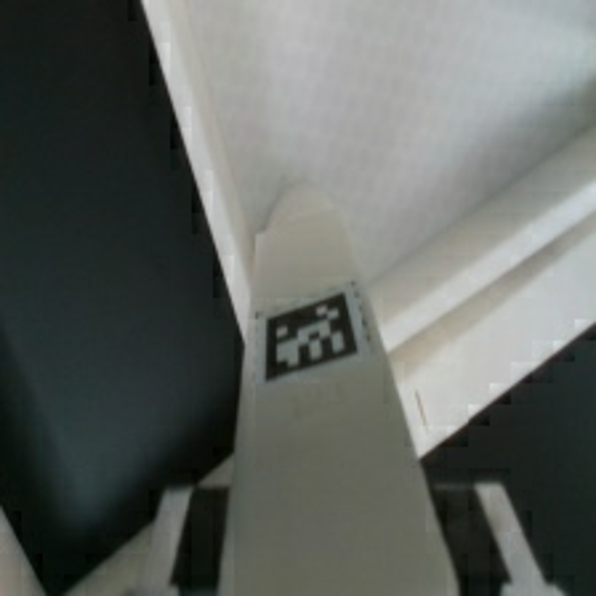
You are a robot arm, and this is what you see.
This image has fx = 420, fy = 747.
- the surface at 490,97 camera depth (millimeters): 167
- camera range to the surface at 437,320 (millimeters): 163
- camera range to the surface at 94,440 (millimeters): 193
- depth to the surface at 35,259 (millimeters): 176
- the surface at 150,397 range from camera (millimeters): 190
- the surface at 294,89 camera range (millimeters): 164
